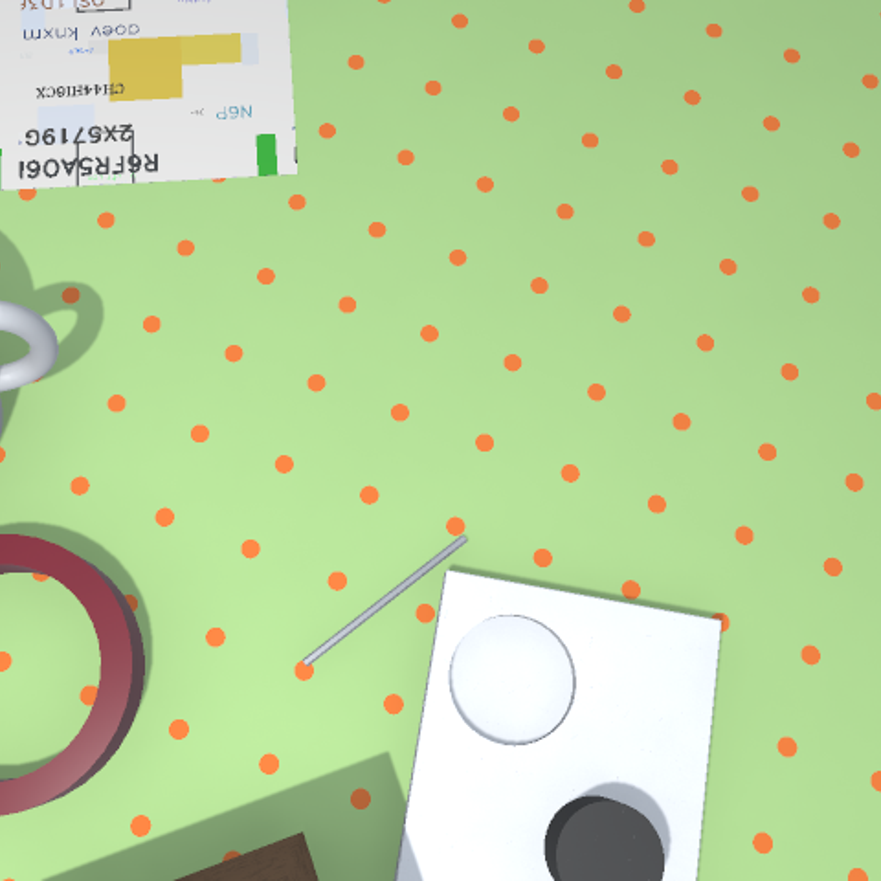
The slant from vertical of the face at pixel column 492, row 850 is 90°.
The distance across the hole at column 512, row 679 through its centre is 4.7 cm.
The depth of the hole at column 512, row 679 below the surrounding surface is 0.6 cm.
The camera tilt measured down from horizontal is 75°.
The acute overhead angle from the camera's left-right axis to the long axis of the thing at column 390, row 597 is 39°.
